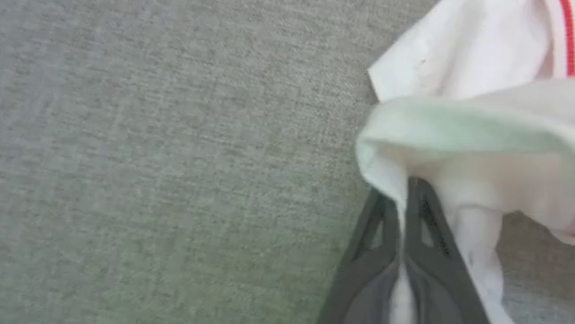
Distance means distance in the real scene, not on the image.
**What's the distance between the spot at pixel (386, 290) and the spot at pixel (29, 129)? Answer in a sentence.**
I get 9.4 cm.

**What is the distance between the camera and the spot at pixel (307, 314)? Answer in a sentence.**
It's roughly 10.4 cm from the lens.

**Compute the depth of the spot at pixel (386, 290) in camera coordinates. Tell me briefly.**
Somewhere near 7.2 cm.

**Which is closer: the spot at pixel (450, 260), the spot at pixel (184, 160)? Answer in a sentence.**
That would be the spot at pixel (450, 260).

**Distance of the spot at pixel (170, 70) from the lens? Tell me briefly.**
Estimated at 12.0 cm.

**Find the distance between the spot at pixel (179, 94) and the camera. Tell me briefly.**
11.9 cm or so.

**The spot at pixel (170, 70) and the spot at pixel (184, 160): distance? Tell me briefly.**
Around 2.4 cm, point to point.

